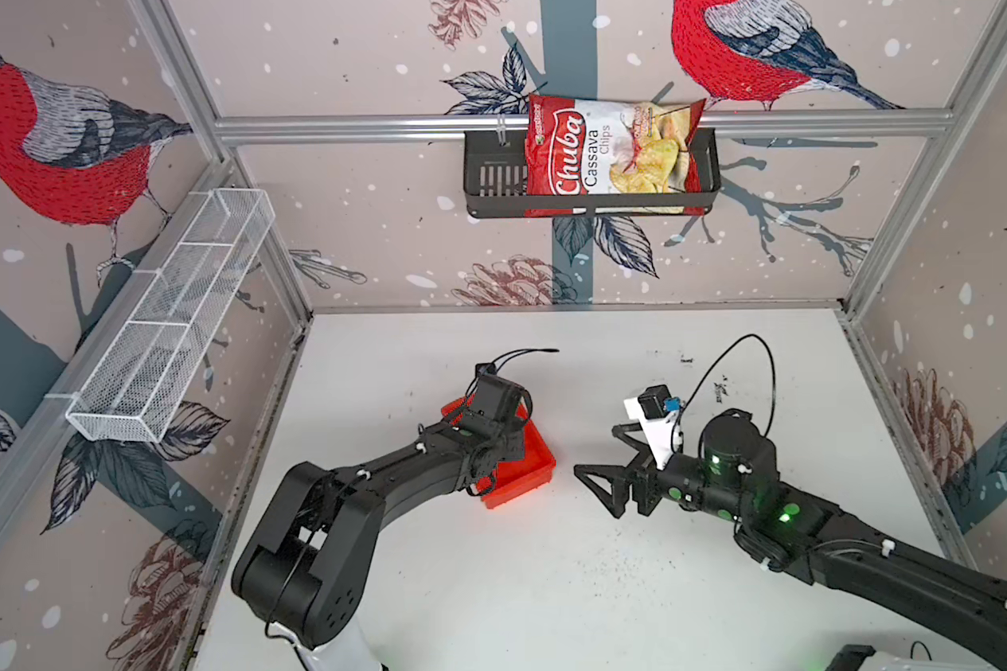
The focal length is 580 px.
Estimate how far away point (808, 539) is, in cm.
56.7
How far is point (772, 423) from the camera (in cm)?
54.1
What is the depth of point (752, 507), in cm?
59.4
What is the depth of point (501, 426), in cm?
76.4
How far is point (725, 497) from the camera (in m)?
0.635
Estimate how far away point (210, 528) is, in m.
0.952
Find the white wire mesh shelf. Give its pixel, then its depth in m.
(184, 293), 0.827 m
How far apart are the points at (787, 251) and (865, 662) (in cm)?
78.0
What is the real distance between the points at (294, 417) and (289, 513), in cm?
64.1
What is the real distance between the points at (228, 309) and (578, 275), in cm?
66.7
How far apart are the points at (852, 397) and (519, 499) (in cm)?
66.0
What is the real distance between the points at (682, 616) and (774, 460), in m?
0.367
